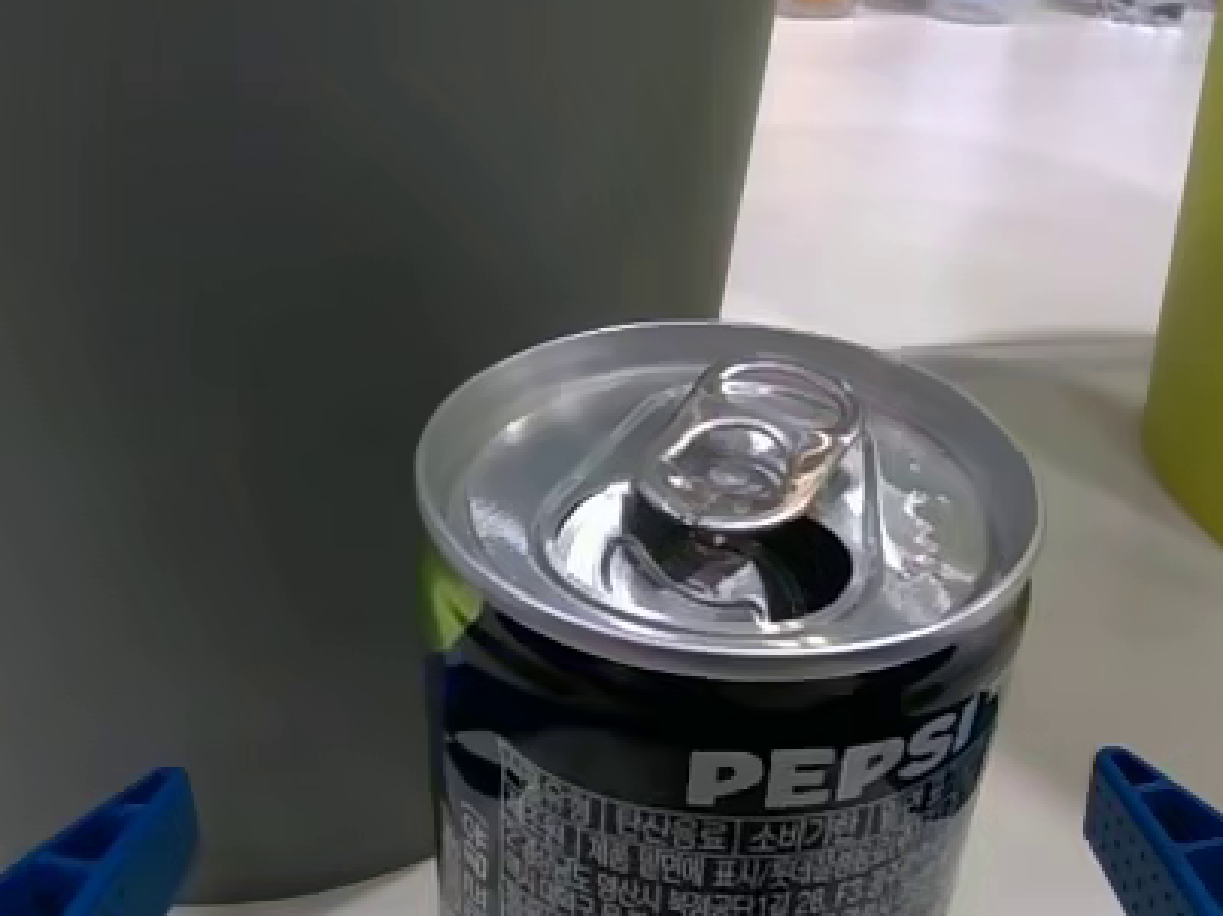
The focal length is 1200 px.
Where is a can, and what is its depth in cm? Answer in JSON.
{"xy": [720, 847], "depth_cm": 8.8}
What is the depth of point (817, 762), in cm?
8.5
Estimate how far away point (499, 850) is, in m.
0.10
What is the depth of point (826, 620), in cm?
8.7
